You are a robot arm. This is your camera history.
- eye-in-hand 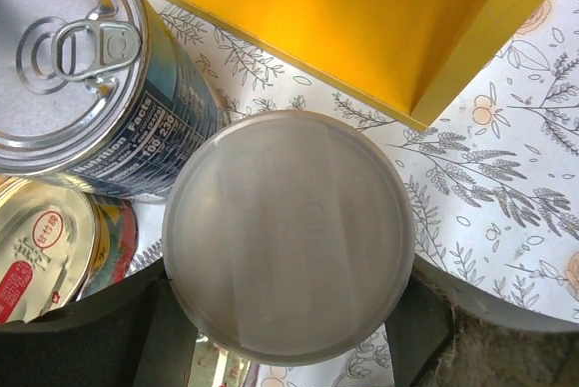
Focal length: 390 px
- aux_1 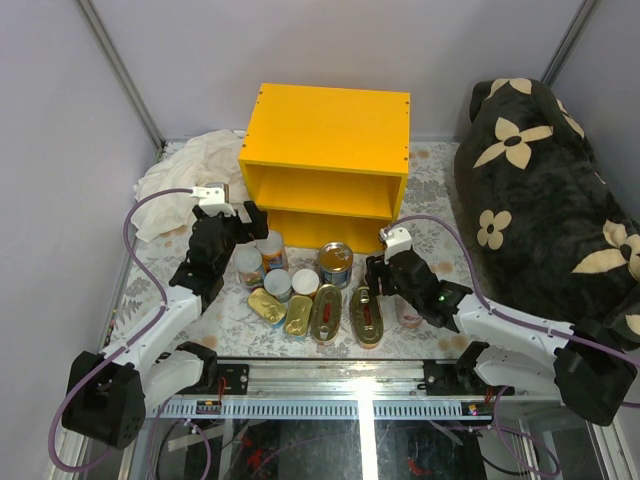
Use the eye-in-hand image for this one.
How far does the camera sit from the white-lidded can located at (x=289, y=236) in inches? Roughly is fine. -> about 4in
